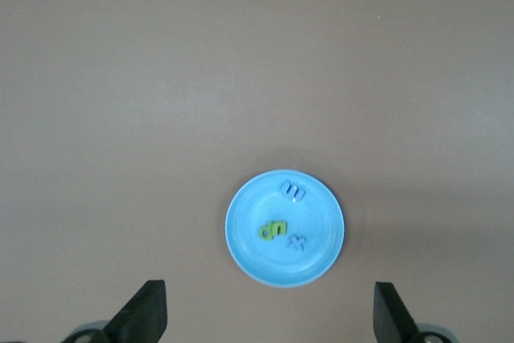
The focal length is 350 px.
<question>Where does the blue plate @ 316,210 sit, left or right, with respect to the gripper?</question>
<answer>right</answer>
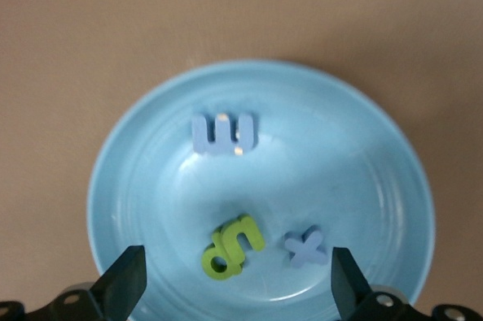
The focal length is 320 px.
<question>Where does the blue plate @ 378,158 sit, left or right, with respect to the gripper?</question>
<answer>right</answer>
